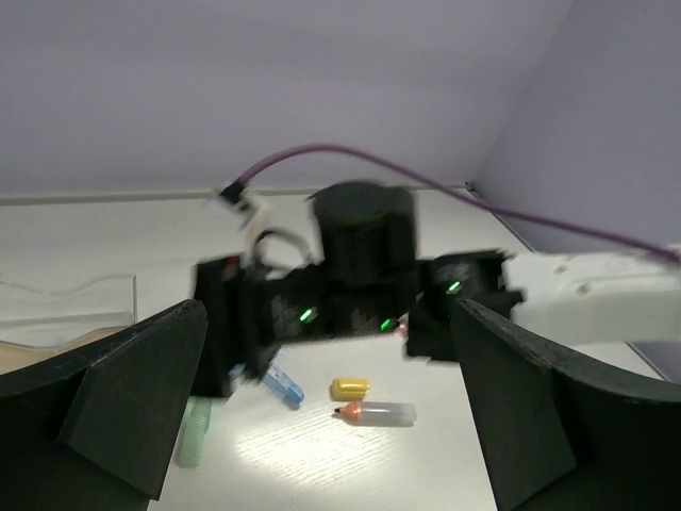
Measured only along the gripper's pointing direction, how far away from the fingertips is the yellow cap near x=350, y=389?
1: 0.117 metres
2: 0.075 metres
3: 0.181 metres
1: 0.117 metres

Compute the lateral displacement of the yellow cap near x=350, y=389 from the center of the fingertips.
Right: 0.015 metres

